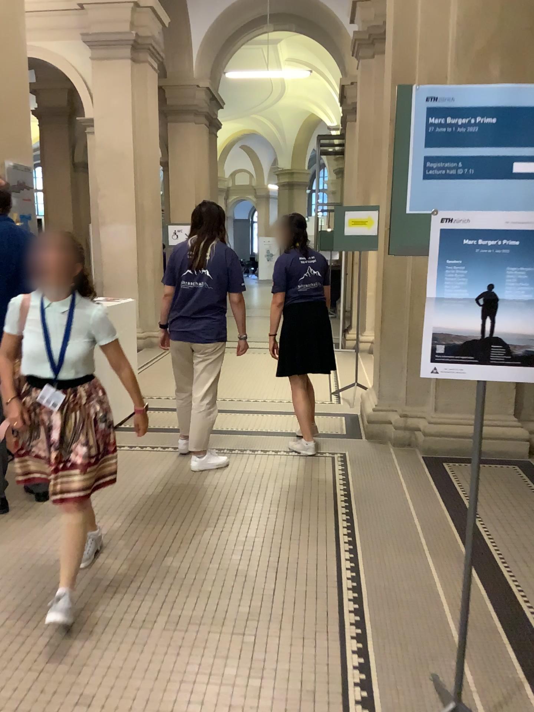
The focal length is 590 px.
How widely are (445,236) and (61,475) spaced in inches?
69.2

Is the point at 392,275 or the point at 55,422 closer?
the point at 55,422

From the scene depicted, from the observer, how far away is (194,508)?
10.8 feet

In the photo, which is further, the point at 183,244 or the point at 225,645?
the point at 183,244

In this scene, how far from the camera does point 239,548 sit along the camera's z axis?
9.35 ft

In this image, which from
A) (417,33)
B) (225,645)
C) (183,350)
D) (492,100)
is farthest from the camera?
(417,33)

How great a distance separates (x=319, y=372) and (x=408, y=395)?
31.3 inches

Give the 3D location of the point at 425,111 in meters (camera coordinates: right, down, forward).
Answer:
(0.39, -0.58, 1.45)

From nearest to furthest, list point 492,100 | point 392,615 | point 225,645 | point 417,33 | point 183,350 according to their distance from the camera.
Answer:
point 492,100 < point 225,645 < point 392,615 < point 183,350 < point 417,33

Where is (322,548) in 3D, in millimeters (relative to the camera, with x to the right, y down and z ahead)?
(273, 962, 2854)

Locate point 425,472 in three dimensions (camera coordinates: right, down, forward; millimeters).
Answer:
(1016, 793, 3773)

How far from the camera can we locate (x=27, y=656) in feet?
6.79

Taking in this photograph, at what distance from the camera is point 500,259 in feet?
4.90

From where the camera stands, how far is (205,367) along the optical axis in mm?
3818

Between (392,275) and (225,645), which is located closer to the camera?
(225,645)

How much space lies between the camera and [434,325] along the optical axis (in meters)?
1.49

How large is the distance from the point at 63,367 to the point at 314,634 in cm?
140

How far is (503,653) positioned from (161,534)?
1627 millimetres

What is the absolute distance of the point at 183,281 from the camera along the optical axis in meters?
3.66

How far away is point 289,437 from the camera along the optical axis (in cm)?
449

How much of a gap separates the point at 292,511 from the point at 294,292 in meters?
1.53

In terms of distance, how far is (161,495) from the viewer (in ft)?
11.4

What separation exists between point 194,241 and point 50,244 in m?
1.53
